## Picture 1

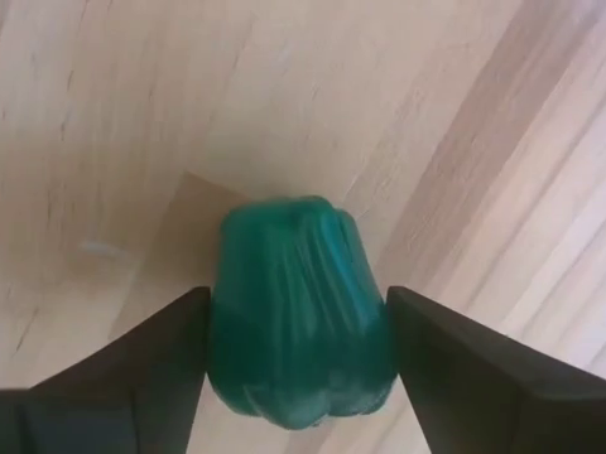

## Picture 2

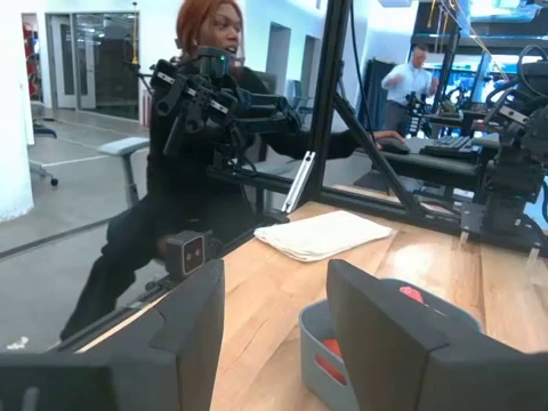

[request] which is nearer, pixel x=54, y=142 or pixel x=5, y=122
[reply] Between pixel x=54, y=142 and pixel x=5, y=122, the one more in the foreground is pixel x=5, y=122.
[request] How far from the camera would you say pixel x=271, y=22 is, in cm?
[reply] Pixel x=271, y=22 appears at a camera distance of 494.2 cm.
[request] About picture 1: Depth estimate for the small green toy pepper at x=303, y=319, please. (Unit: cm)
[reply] Looking through the camera, the small green toy pepper at x=303, y=319 is about 8.8 cm away.
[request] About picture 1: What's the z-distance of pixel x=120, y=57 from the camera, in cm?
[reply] The camera depth at pixel x=120, y=57 is 9.0 cm.
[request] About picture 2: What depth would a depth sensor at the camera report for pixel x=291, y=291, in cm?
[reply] The distance between the lens and pixel x=291, y=291 is 47.0 cm.
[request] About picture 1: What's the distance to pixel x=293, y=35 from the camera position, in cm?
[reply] The z-distance from the camera to pixel x=293, y=35 is 10.3 cm.
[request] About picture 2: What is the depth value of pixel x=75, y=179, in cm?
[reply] The camera is separated from pixel x=75, y=179 by 338.3 cm.
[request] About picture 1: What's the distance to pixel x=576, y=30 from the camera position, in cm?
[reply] The camera sees pixel x=576, y=30 at a depth of 13.5 cm.
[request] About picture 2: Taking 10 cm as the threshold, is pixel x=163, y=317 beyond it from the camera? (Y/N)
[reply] N
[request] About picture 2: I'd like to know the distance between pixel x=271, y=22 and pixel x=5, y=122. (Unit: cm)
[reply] Measured in 3D, the distance from pixel x=271, y=22 to pixel x=5, y=122 is 371.9 cm.
